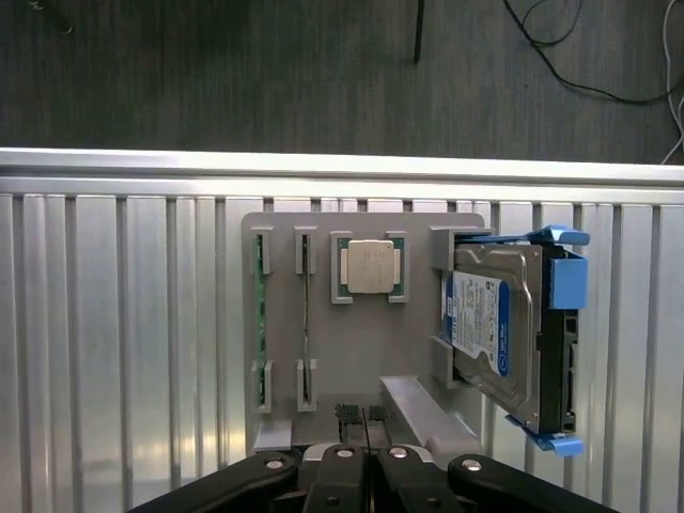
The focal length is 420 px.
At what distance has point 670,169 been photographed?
39.3 cm

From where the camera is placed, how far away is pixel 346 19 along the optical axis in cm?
119.1

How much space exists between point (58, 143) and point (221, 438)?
1.093 meters

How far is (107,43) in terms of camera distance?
3.646 feet

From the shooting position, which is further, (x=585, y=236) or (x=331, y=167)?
(x=331, y=167)

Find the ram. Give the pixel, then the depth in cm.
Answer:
(306, 320), 34.5 cm

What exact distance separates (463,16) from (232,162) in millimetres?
1183

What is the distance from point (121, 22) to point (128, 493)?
1.203 meters

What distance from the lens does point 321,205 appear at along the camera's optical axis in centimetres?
36.2

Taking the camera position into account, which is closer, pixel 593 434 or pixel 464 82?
pixel 593 434

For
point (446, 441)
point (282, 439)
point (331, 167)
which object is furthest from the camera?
point (331, 167)

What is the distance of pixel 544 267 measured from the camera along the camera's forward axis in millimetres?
218

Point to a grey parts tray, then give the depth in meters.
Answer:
(353, 357), 0.359 meters

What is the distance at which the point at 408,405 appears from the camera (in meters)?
0.305

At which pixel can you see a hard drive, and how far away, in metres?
(493, 326), 0.266 metres

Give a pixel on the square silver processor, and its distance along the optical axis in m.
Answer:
(369, 266), 0.344 m

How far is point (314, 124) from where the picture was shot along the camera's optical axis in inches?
46.68

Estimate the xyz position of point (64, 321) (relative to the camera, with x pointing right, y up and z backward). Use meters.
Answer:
(-0.226, -0.049, -0.341)

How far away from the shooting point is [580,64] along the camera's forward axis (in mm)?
1281

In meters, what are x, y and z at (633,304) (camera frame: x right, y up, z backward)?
(0.275, -0.040, -0.392)

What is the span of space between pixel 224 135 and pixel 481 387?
105.7 cm
